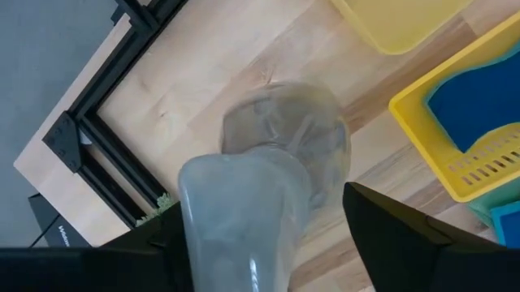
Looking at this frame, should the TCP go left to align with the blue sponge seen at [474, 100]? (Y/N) N
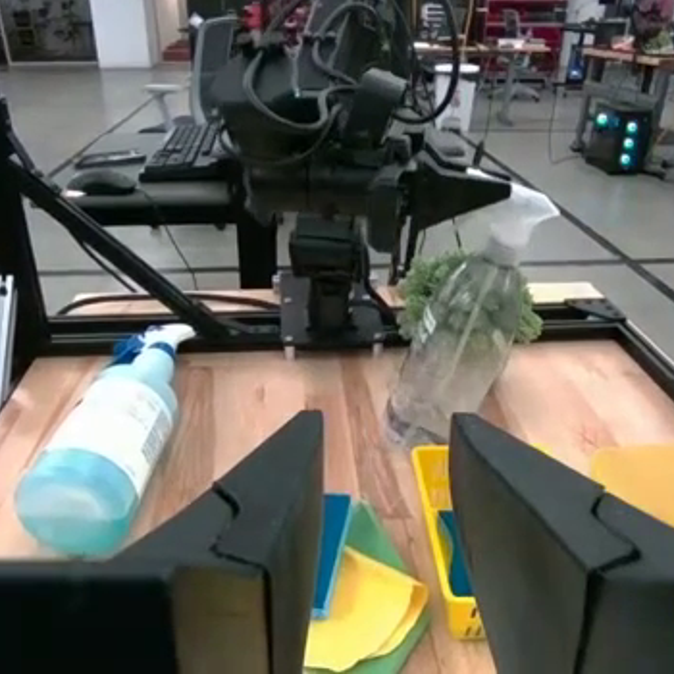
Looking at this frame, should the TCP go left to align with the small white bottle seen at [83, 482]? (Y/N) Y
